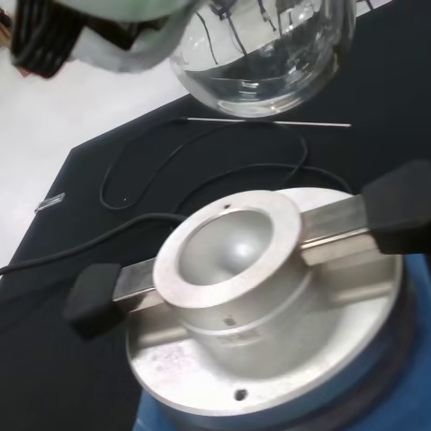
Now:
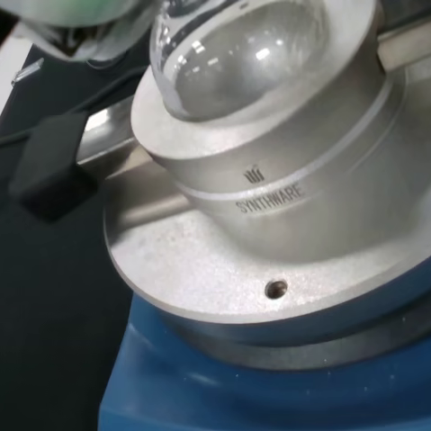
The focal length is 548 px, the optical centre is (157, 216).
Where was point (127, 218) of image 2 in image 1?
[144, 340]
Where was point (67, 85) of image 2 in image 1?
[84, 219]
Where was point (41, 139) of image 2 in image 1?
[87, 280]
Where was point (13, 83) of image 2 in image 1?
[36, 211]
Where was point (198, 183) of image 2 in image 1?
[194, 322]
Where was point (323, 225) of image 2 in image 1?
[270, 356]
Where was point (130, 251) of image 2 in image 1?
[146, 363]
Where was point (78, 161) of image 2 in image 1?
[114, 299]
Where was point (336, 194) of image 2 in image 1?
[279, 337]
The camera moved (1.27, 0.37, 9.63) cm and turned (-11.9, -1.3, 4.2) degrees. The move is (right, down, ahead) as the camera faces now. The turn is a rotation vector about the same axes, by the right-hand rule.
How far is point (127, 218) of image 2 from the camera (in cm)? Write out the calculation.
In image 1: (144, 340)
Lens distortion: small
With the camera's turn undone = (144, 340) rotated by (11.9, 1.3, -4.2) degrees = (161, 224)
Parallax in x = 161 − 127 = 34 px
Pixels from centre = 161 − 157 = 4 px
Depth = (focal length × move right − pixels from centre × move ahead) / parallax = (548 × 1.27 − 4 × 9.63) / 34 = (695.96 − 38.52) / 34 = 657.44 / 34 = 19.3 cm
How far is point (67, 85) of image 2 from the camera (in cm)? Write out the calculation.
In image 1: (84, 219)
Lens distortion: small
With the camera's turn undone = (84, 219) rotated by (11.9, 1.3, -4.2) degrees = (92, 109)
Parallax in x = 92 − 67 = 25 px
Pixels from centre = 92 − 157 = -65 px
Depth = (focal length × move right − pixels from centre × move ahead) / parallax = (548 × 1.27 − (-65) × 9.63) / 25 = (695.96 − (-625.95)) / 25 = 1321.91 / 25 = 52.9 cm
